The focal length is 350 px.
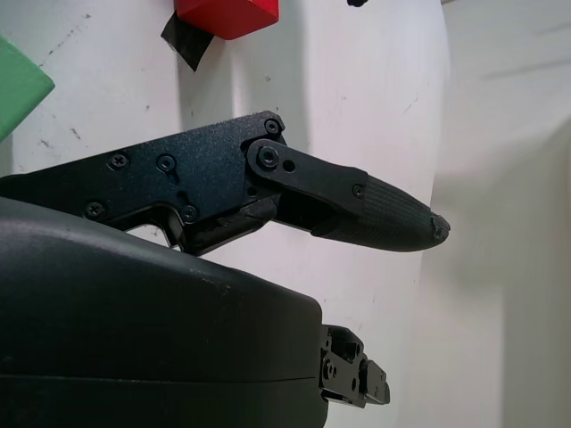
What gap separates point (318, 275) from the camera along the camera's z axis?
37.1cm

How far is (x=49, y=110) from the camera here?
0.541 ft

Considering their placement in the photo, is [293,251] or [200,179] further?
[293,251]

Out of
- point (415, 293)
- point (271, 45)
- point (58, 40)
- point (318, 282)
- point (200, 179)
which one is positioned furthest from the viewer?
point (415, 293)

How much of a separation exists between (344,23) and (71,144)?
336 mm

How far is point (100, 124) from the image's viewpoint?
0.605ft

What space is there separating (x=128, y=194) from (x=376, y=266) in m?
0.46

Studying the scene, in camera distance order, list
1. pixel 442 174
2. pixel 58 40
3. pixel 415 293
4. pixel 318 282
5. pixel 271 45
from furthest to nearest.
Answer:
pixel 442 174
pixel 415 293
pixel 318 282
pixel 271 45
pixel 58 40

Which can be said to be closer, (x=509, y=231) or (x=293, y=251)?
(x=293, y=251)

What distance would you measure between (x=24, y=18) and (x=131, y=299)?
0.562 ft

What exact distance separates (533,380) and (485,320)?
4.91 inches

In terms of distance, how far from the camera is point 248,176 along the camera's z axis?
0.09 m

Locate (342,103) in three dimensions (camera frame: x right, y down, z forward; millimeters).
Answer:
(56, -127, 399)

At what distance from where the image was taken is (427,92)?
667 millimetres

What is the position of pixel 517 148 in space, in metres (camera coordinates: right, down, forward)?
(0.525, -0.155, 0.811)

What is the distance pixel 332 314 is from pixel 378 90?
0.995ft

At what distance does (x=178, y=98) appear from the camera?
225 mm

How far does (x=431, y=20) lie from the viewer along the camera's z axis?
2.221 feet

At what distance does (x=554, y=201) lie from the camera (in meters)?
0.74

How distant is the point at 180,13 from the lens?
0.22 meters

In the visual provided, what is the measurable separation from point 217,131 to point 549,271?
0.82 meters

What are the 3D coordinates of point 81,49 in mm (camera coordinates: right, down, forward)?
(-107, -84, 176)

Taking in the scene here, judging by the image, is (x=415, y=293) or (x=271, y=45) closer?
(x=271, y=45)
